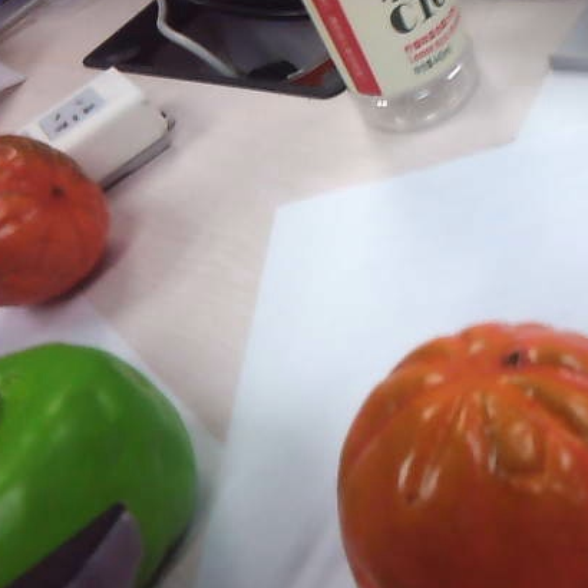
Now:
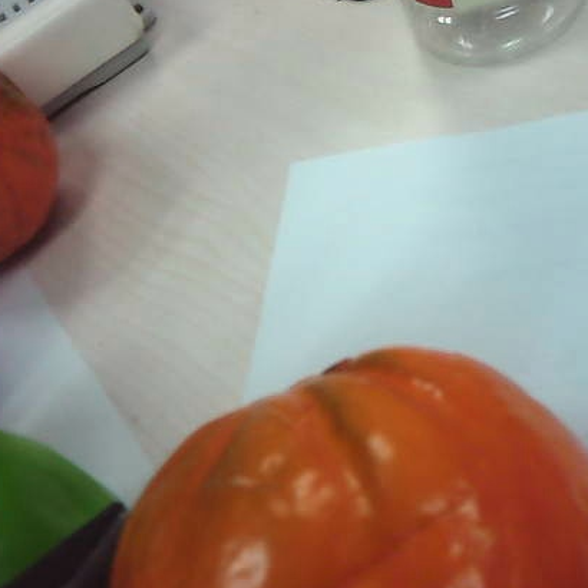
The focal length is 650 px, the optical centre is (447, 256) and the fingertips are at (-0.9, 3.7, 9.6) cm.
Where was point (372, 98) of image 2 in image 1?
[334, 160]
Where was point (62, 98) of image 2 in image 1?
[109, 179]
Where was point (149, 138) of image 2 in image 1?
[173, 201]
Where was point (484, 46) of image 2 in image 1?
[410, 120]
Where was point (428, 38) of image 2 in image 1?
[372, 118]
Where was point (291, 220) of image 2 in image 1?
[277, 243]
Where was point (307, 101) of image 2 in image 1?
[288, 166]
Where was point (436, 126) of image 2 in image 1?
[379, 174]
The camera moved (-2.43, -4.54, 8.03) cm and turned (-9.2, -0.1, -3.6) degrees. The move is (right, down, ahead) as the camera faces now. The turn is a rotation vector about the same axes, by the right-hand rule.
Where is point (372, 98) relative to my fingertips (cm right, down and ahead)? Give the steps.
Same point in image 1: (334, 160)
Lens distortion: small
Corrected for the turn = (334, 160) rotated by (9.2, 0.1, 3.6) degrees = (341, 43)
Parallax in y = 43 - 98 = -55 px
Pixels from centre = 43 - 256 = -213 px
Depth = (focal length * move down - pixels from centre * move ahead) / parallax = (650 * (-4.54) - (-213) * 8.03) / (-55) = (-2951 - (-1710.39)) / (-55) = -1240.61 / (-55) = 22.6 cm
Right of the camera = (x - centre x) * depth / focal length = (372 - 447) * 22.6 / 650 = -2.6 cm
Down from the camera = (y - centre y) * depth / focal length = (98 - 256) * 22.6 / 650 = -5.5 cm
From the fingertips = (right, down, depth) - fingertips = (-2.6, -5.5, 22.6) - (-0.9, 3.7, 9.6) = (-1.7, -9.2, 13.0) cm
Would closing now pinch that exact spot? no
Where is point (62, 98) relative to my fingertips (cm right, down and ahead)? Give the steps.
Same point in image 1: (109, 179)
Lens distortion: small
Corrected for the turn = (109, 179) rotated by (9.2, 0.1, 3.6) degrees = (107, 48)
Parallax in y = 48 - 98 = -50 px
Pixels from centre = 48 - 256 = -208 px
Depth = (focal length * move down - pixels from centre * move ahead) / parallax = (650 * (-4.54) - (-208) * 8.03) / (-50) = (-2951 - (-1670.24)) / (-50) = -1280.76 / (-50) = 25.6 cm
Right of the camera ~ -15.0 cm
Down from the camera ~ -6.2 cm
From the fingertips = (right, down, depth) - fingertips = (-15.0, -6.2, 25.6) - (-0.9, 3.7, 9.6) = (-14.1, -9.9, 16.0) cm
Would closing now pinch that exact spot? no
